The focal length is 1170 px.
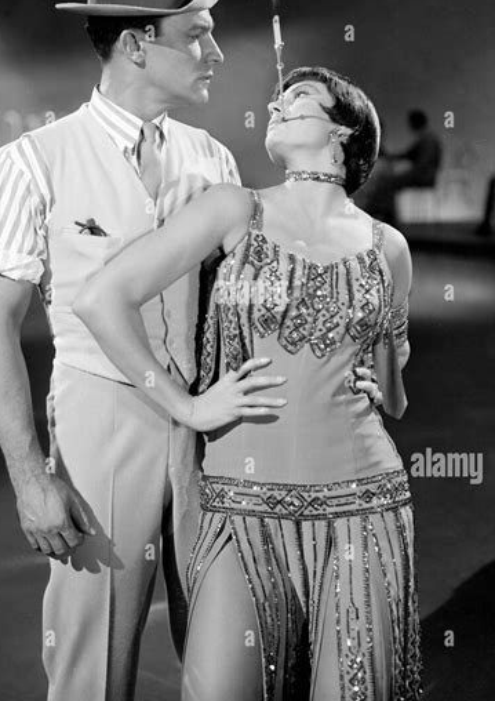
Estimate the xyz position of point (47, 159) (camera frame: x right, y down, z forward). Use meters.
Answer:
(-0.45, -0.43, 2.63)

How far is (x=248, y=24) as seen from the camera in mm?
3129

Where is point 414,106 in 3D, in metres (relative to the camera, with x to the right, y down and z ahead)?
(0.46, -0.67, 3.20)

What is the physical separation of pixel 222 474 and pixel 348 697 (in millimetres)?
523

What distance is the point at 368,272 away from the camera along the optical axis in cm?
243

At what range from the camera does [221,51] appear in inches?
121

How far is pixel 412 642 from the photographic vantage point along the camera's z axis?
255cm

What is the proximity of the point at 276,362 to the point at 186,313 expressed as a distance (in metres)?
0.32

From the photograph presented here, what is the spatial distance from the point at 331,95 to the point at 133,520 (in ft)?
3.49

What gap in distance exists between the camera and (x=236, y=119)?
310 cm

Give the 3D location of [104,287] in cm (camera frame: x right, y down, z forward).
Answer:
(-30, -13, 245)

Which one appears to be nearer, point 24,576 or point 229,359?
point 229,359

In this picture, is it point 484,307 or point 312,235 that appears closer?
point 312,235

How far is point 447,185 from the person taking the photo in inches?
127

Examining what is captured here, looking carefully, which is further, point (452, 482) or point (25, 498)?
point (452, 482)

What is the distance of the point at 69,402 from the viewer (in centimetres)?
269

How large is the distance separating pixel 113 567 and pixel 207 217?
87 centimetres

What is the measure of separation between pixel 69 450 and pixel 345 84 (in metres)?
1.03

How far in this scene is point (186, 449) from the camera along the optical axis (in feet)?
8.90

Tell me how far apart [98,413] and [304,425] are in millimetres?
510

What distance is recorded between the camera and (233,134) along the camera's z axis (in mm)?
3101
